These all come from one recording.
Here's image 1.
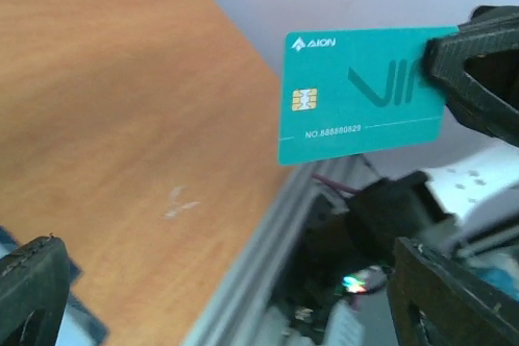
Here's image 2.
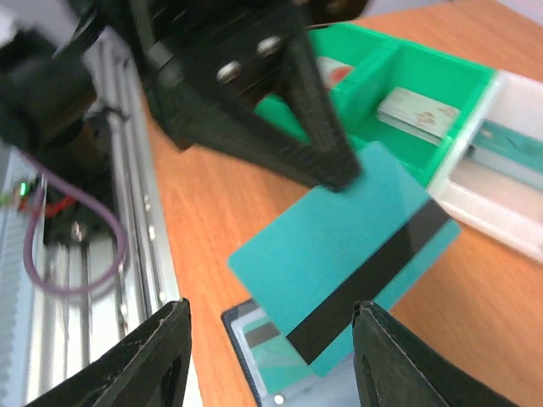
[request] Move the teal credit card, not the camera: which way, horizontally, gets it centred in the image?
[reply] left
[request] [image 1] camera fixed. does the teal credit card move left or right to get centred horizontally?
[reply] left
